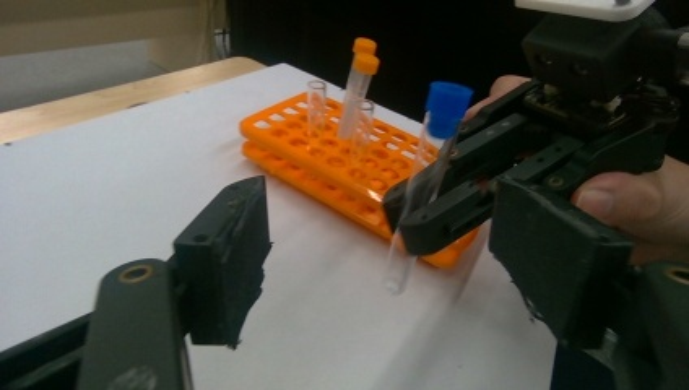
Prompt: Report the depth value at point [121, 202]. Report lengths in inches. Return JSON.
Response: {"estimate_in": 12.0}

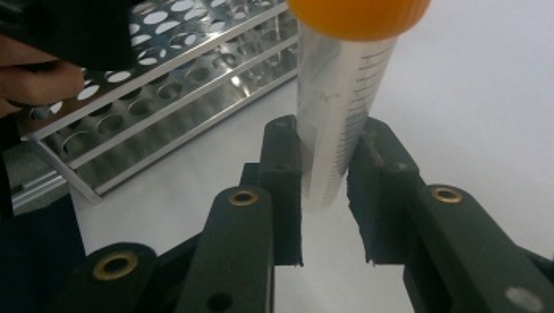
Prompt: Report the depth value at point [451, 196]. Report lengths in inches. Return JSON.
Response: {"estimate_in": 2.8}

